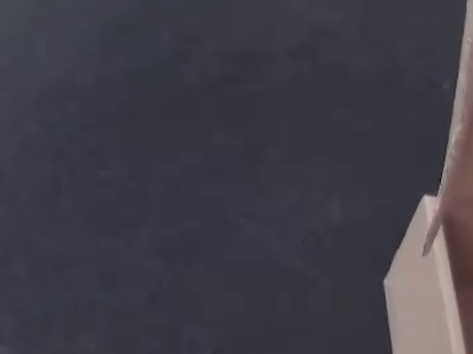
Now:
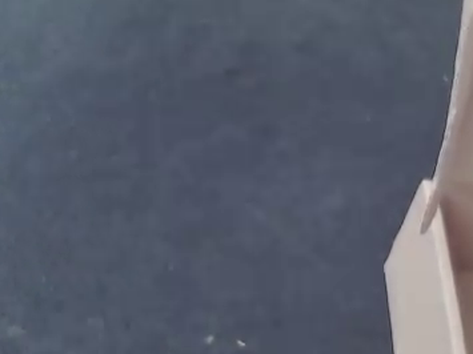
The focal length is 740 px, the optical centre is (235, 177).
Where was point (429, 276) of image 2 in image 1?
[431, 295]
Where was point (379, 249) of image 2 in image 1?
[377, 264]
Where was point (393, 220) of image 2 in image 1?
[393, 233]
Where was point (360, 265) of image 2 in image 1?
[359, 281]
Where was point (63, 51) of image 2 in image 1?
[53, 60]
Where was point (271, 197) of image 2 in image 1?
[267, 211]
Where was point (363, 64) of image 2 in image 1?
[361, 72]
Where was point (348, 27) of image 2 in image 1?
[346, 33]
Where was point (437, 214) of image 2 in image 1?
[439, 232]
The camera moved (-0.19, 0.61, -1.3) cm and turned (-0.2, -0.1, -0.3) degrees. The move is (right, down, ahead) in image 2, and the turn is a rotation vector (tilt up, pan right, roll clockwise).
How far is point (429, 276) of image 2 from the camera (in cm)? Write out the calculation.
Same point in image 1: (431, 295)
Lens distortion: too large to triangulate
Depth: about 32.8 cm
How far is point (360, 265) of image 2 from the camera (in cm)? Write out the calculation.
Same point in image 1: (359, 281)
Lens distortion: small
With the camera's turn undone = (359, 281) rotated by (0.2, 0.1, 0.3) degrees = (360, 279)
Parallax in y = 279 - 265 = 14 px
Pixels from centre = 279 - 177 = 102 px
Depth = (focal length * move down - pixels from centre * move ahead) / parallax = (740 * 0.61 - 102 * (-1.3)) / 14 = (451.4 - (-132.6)) / 14 = 584 / 14 = 41.7 cm
